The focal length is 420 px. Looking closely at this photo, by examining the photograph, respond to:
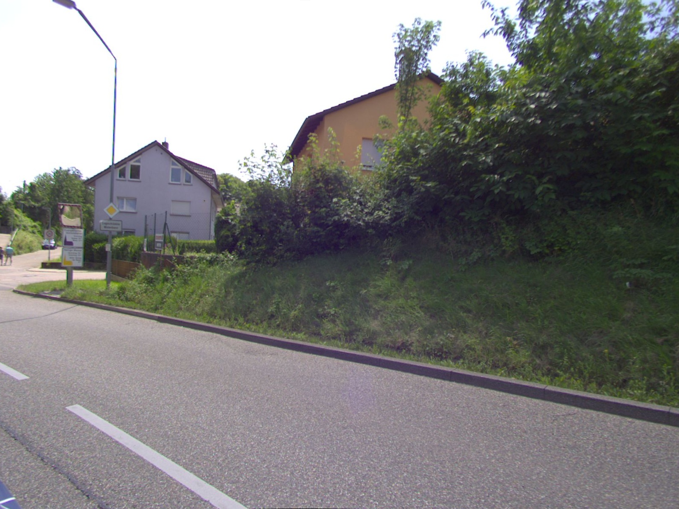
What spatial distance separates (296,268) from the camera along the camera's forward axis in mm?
9788

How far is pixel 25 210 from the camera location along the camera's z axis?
73192 mm

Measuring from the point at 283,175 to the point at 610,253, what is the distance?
7.06 m

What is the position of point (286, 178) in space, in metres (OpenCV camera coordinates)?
(-1.37, -1.89, 10.83)

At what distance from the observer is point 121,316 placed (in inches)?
378

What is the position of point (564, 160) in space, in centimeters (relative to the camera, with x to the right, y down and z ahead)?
(384, -158, 757)

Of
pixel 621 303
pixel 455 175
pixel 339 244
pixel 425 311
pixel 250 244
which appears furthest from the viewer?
pixel 250 244

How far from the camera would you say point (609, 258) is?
6.53 m

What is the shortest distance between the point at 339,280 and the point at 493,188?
3.44 metres

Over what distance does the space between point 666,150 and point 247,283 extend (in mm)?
8279

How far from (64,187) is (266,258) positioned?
270 feet

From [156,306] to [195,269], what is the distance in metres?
1.85

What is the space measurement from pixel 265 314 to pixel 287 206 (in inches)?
129

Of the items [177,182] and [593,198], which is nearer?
[593,198]

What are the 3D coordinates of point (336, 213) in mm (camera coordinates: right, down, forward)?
(-79, -896, 9591)

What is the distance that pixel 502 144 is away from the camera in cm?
796

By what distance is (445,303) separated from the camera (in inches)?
281

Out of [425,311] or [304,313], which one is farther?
[304,313]

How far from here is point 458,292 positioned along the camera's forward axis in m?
7.18

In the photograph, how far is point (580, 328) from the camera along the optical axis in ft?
19.0

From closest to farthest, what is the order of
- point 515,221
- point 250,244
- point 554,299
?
point 554,299 < point 515,221 < point 250,244

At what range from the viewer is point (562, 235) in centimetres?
709

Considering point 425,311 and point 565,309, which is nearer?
point 565,309
